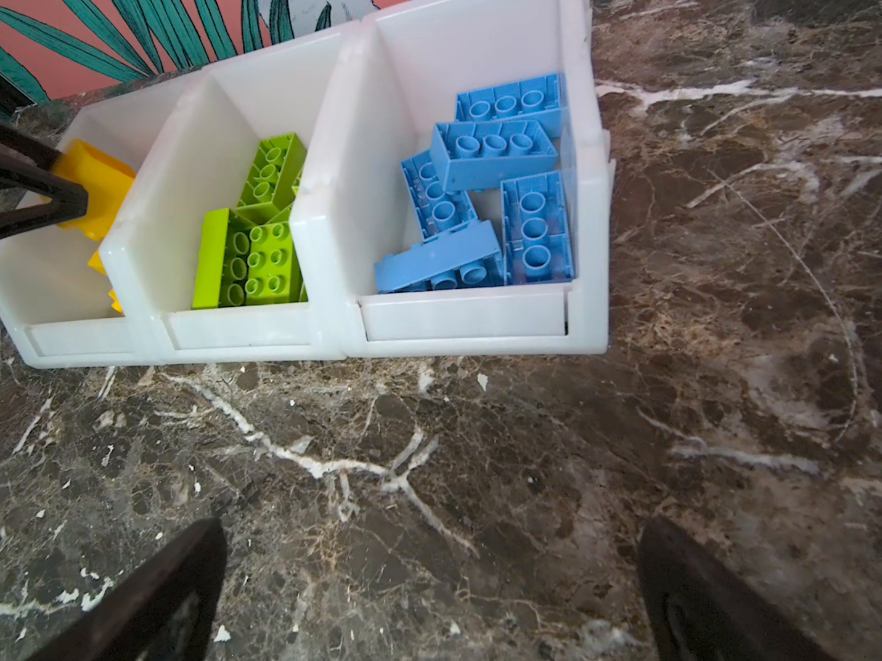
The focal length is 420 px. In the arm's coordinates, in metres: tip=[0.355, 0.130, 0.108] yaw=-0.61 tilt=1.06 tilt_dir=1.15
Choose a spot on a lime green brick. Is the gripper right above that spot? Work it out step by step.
Lime green brick: pixel (274, 172)
Going straight down, the gripper lands at: (496, 560)
Gap right in the image: about -0.132 m
Gap up in the image: about 0.226 m
Image right, in the arm's axes = (cos(yaw), sin(yaw)) = (cos(-0.61), sin(-0.61)) = (0.820, -0.573)
Image up, in the arm's axes = (-sin(yaw), cos(yaw)) = (0.573, 0.820)
Move = gap right * image right + gap up * image up = -0.132 * (0.820, -0.573) + 0.226 * (0.573, 0.820) = (0.021, 0.261) m
Target = tip + move = (0.355, 0.130) + (0.021, 0.261) = (0.376, 0.391) m
Distance to move = sqrt(0.021^2 + 0.261^2) = 0.262 m
Lined up (within 0.02 m)? 0.262 >= 0.02, so no
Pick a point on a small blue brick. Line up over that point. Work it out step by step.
Small blue brick: pixel (442, 207)
Going straight down, the gripper lands at: (496, 560)
Gap right in the image: about -0.009 m
Gap up in the image: about 0.157 m
Image right, in the arm's axes = (cos(yaw), sin(yaw)) = (cos(-0.61), sin(-0.61)) = (0.820, -0.573)
Image up, in the arm's axes = (-sin(yaw), cos(yaw)) = (0.573, 0.820)
Move = gap right * image right + gap up * image up = -0.009 * (0.820, -0.573) + 0.157 * (0.573, 0.820) = (0.083, 0.134) m
Target = tip + move = (0.355, 0.130) + (0.083, 0.134) = (0.438, 0.264) m
Distance to move = sqrt(0.083^2 + 0.134^2) = 0.158 m
Lined up before the move (within 0.02 m)? 0.158 >= 0.02, so no
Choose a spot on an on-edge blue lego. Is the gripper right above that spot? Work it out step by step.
On-edge blue lego: pixel (537, 243)
Going straight down, the gripper lands at: (496, 560)
Gap right in the image: about 0.037 m
Gap up in the image: about 0.125 m
Image right, in the arm's axes = (cos(yaw), sin(yaw)) = (cos(-0.61), sin(-0.61)) = (0.820, -0.573)
Image up, in the arm's axes = (-sin(yaw), cos(yaw)) = (0.573, 0.820)
Move = gap right * image right + gap up * image up = 0.037 * (0.820, -0.573) + 0.125 * (0.573, 0.820) = (0.102, 0.081) m
Target = tip + move = (0.355, 0.130) + (0.102, 0.081) = (0.457, 0.211) m
Distance to move = sqrt(0.102^2 + 0.081^2) = 0.130 m
Lined up (within 0.02 m)? 0.130 >= 0.02, so no
